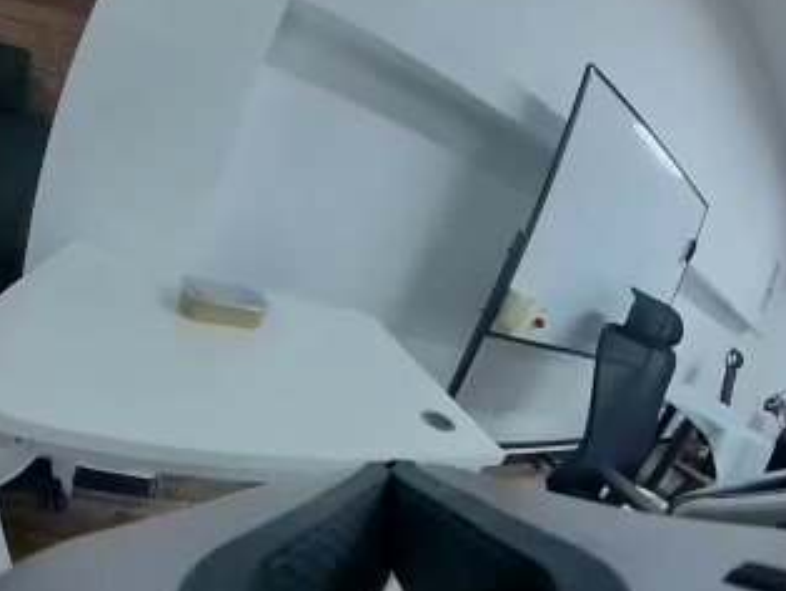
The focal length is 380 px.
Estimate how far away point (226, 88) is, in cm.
76.2
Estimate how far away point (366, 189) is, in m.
1.156
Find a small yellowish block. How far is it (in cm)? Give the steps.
Location: (224, 306)
Edge pixels: (178, 294), (264, 313)
Apparent span = sqrt((264 - 178)^2 + (313 - 294)^2) = 88 px
Real span ≈ 15.5 cm
Distance = focal length * real span / apparent span = 380 * 15.5 / 88 = 66.9 cm
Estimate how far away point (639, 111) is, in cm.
134.9
